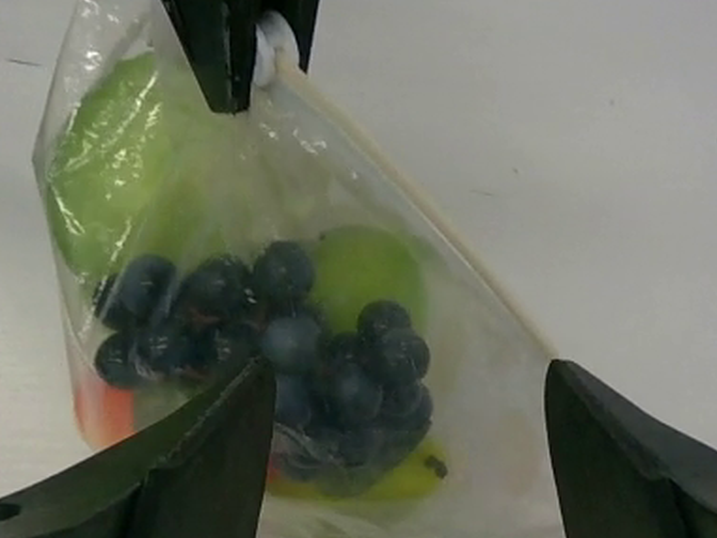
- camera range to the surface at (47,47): 434 mm.
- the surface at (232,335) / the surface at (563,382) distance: 111 mm.
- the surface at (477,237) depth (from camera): 457 mm.
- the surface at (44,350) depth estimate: 373 mm.
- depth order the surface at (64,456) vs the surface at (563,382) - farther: The surface at (64,456).
